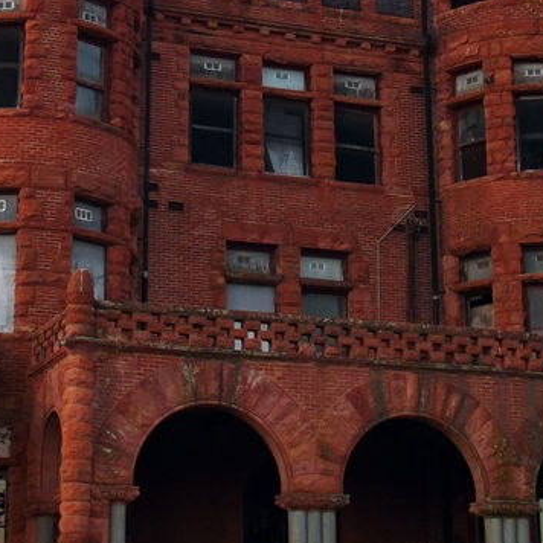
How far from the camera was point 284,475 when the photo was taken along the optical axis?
27.4 m

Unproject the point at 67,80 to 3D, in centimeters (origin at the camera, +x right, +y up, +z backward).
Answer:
(-384, 361, -3139)

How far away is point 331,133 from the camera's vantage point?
35.1m

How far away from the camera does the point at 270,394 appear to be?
90.1ft

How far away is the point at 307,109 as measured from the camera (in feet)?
116

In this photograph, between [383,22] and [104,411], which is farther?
[383,22]

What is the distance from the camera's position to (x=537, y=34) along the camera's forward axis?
35.0 metres

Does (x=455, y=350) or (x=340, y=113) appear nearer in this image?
(x=455, y=350)

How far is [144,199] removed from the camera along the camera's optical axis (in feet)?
109

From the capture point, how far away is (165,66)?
34.1 metres

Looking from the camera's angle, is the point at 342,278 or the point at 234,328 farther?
the point at 342,278

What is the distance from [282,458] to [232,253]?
741cm

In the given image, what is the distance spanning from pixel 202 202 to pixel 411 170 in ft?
16.0

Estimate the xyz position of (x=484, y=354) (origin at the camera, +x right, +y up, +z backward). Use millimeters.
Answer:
(3730, -1457, -29171)

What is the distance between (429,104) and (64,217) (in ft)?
30.8

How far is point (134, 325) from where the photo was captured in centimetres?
2689

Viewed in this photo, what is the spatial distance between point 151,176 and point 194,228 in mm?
1346

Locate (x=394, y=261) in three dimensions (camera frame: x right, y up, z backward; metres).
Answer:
(2.58, 0.21, -34.93)

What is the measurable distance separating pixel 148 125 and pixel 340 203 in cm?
438

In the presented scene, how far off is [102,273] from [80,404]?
18.3ft

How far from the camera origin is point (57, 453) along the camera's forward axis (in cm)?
2833
